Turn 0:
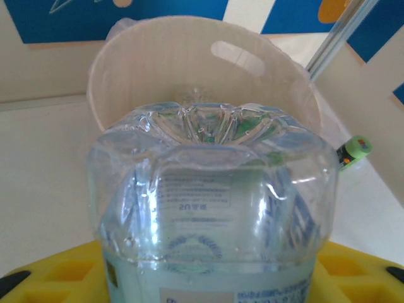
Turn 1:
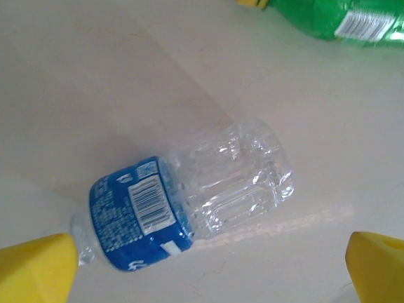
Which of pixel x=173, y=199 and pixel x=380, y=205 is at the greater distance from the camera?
pixel x=380, y=205

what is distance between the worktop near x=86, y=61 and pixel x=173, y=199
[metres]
~0.123 meters

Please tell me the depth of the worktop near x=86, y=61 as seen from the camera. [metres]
~0.199 meters

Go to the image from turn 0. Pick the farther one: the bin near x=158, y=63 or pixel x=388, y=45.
pixel x=388, y=45

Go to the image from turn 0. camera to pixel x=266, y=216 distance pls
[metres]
~0.065 meters

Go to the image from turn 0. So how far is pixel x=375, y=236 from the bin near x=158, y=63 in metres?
~0.601 meters

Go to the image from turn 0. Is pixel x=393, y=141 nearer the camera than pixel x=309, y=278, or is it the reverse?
pixel x=309, y=278

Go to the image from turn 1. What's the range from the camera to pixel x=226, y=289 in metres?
~0.225 meters

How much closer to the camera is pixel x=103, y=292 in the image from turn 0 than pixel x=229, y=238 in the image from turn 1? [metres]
0.160 meters

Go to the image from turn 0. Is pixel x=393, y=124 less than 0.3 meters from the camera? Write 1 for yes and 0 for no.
0

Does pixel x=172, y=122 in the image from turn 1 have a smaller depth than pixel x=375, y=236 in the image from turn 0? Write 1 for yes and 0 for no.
1

